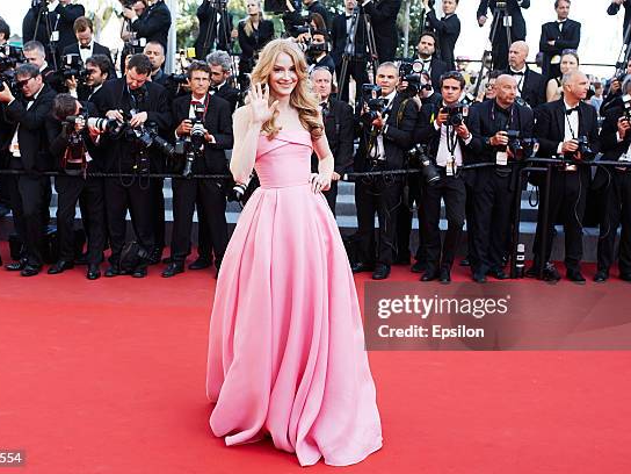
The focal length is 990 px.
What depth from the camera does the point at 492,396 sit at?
17.5 ft

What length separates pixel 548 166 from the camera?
27.3 ft

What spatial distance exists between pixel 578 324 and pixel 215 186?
3.16 m

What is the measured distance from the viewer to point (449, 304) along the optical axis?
761cm

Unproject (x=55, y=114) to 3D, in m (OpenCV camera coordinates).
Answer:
(-2.06, -0.97, 7.79)

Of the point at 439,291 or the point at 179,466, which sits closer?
the point at 179,466

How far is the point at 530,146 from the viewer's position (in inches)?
323

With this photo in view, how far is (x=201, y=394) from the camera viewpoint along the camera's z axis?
5218 mm

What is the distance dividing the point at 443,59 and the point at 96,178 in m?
5.02

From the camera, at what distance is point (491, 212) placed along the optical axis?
846 cm

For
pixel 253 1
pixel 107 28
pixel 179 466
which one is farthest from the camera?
pixel 107 28

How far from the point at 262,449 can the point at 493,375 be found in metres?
1.80

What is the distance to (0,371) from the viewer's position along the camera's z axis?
5.49m

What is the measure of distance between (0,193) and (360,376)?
6126 millimetres

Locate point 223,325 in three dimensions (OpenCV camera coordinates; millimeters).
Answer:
(-434, 418, 4658)

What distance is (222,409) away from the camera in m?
4.49

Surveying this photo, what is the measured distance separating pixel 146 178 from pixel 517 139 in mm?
3101

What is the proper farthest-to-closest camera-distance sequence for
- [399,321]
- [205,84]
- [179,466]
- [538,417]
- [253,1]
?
[253,1] → [205,84] → [399,321] → [538,417] → [179,466]

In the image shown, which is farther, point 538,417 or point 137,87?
point 137,87

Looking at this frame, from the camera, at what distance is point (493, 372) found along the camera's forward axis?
228 inches

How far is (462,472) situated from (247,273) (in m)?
1.29

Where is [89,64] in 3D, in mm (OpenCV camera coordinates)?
(-1901, -1452, 8316)

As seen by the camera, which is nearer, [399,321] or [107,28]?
[399,321]
